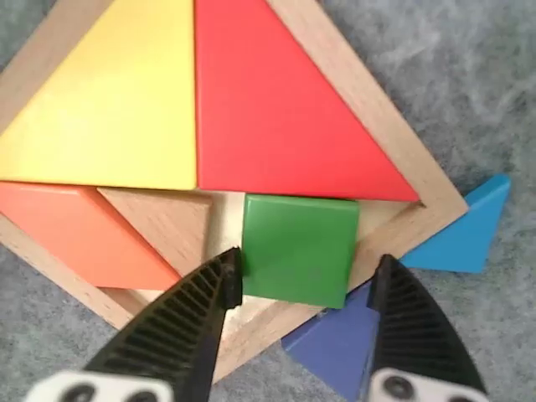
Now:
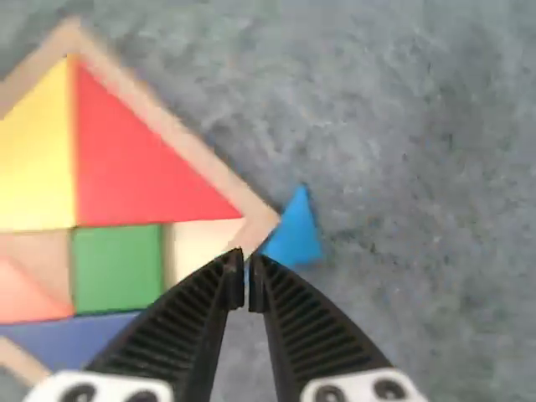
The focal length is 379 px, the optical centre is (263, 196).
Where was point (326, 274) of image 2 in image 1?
[498, 271]
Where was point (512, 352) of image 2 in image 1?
out of view
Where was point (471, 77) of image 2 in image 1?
out of view
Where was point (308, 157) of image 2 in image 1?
[527, 117]
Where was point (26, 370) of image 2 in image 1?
hidden
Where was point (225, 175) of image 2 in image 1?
[407, 139]
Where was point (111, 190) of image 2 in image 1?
[246, 147]
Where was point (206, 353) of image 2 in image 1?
on the gripper
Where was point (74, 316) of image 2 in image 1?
hidden
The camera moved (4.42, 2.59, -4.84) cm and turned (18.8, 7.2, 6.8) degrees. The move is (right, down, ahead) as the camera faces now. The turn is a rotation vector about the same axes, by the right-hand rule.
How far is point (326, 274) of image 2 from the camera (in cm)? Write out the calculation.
In image 1: (498, 271)
Lens distortion: small
Without the rotation = (498, 271) rotated by (-18.8, -7.2, -6.8) degrees = (473, 375)
Parallax in x = 473 - 326 = 147 px
Pixels from centre = 473 - 263 = 210 px
Depth = (focal length * move right - pixels from centre * move ahead) / parallax = (379 * 4.42 - 210 * (-4.84)) / 147 = (1675.18 - (-1016.4)) / 147 = 2691.58 / 147 = 18.3 cm
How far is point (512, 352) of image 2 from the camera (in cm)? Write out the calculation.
In image 1: out of view, so can't triangulate
Depth by eye ~ 19.9 cm
